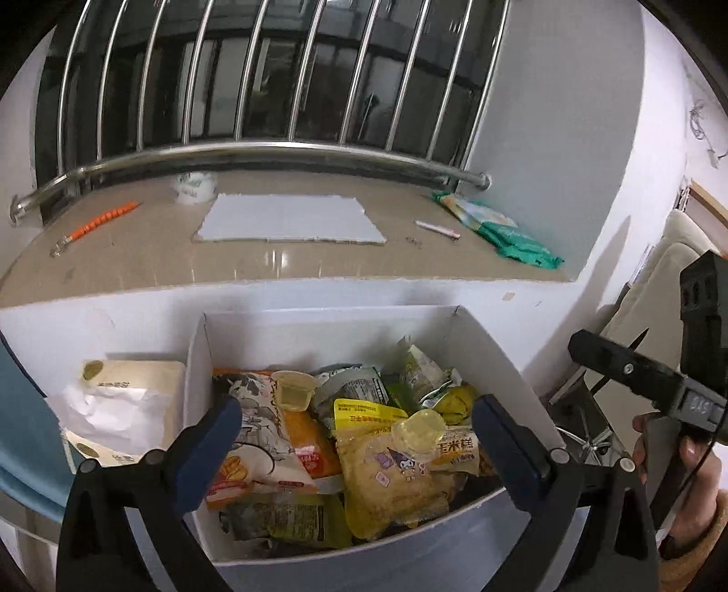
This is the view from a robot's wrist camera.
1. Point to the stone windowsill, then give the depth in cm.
(136, 264), 26.0 cm
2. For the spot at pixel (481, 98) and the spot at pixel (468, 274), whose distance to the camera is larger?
the spot at pixel (481, 98)
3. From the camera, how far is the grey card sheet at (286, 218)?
40.8 cm
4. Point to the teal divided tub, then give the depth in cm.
I don't see the teal divided tub anywhere in the frame.
